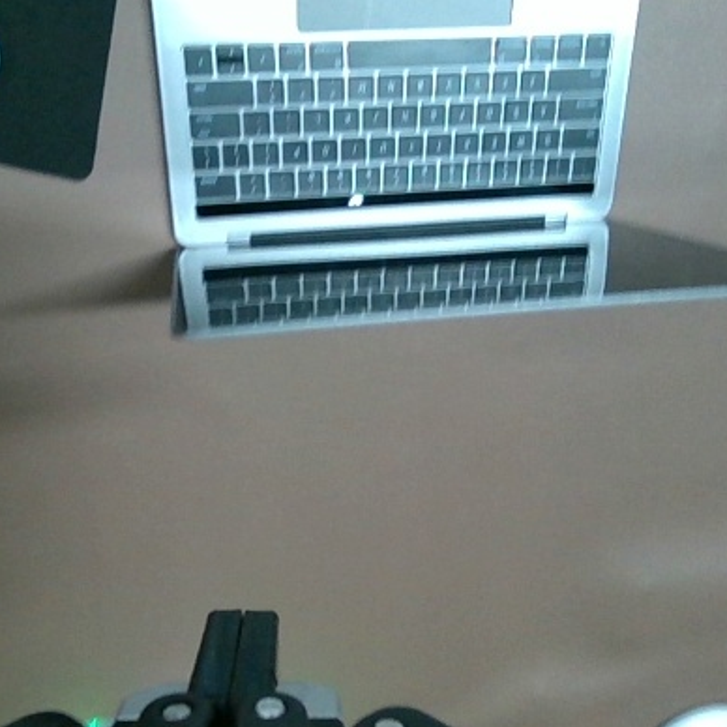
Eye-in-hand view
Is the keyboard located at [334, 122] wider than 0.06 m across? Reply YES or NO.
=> YES.
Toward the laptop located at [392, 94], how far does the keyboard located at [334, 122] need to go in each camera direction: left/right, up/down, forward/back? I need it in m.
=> 0.036 m right, 0.017 m up, 0.002 m back.
